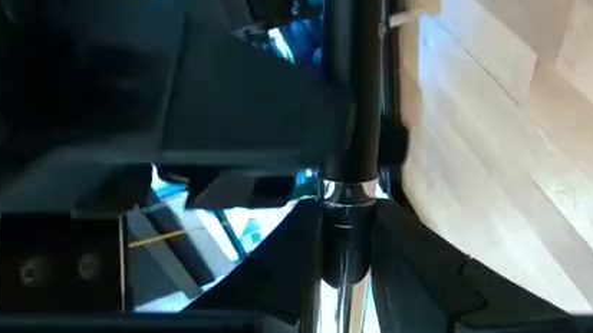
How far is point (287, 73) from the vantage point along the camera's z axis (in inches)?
3.63

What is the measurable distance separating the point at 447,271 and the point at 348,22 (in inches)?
1.92

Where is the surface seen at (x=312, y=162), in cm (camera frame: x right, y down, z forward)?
(0.3, -0.1, 9.4)

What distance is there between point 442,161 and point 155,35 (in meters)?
0.442

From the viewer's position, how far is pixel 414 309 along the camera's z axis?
0.071m

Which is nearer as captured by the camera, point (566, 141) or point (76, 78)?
point (76, 78)

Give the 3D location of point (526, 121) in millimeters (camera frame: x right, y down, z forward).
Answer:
(157, -31, 313)

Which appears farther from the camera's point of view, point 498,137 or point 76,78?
point 498,137

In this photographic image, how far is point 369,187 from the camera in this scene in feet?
0.315

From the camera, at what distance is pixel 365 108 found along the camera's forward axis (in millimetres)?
92

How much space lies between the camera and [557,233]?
12.88 inches

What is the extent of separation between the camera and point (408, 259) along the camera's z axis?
7.3 cm

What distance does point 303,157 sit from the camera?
0.093 metres

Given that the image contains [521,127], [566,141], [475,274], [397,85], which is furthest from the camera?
[397,85]

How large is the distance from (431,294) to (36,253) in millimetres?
124

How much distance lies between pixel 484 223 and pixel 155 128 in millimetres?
413

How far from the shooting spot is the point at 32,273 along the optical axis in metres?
0.140

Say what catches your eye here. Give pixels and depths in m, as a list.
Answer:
- thin dark makeup brush (353, 33): 0.088 m
